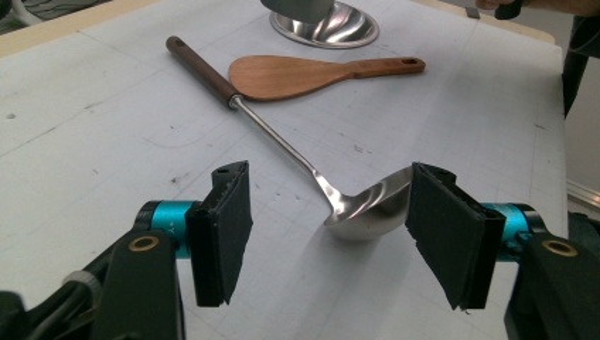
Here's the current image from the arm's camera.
Question: which one is more distant point (327, 251) or point (365, 64)
[A] point (365, 64)
[B] point (327, 251)
Answer: A

Question: How far does point (406, 108) lie from the point of view of this shot?
[A] 30.7 centimeters
[B] 9.8 centimeters
[C] 17.4 centimeters
Answer: A

Question: What is the Euclidean distance between point (327, 251) and point (583, 241)?
[A] 14.1 centimeters
[B] 28.9 centimeters
Answer: B

Question: Camera-to-point (169, 81) range?
[A] 29.8 centimeters
[B] 65.5 centimeters
Answer: A

Question: From where this photo was taken, how far away is point (583, 241)?
[A] 30.6 centimeters
[B] 61.9 centimeters
Answer: A

Question: Tell me the distance from the camera to point (344, 169).
[A] 47.9 centimeters
[B] 34.1 centimeters
[C] 17.4 centimeters
[D] 24.4 centimeters
Answer: D

Question: What's the camera's distance to point (370, 184)?
[A] 11.0 centimeters
[B] 23.5 centimeters
Answer: B

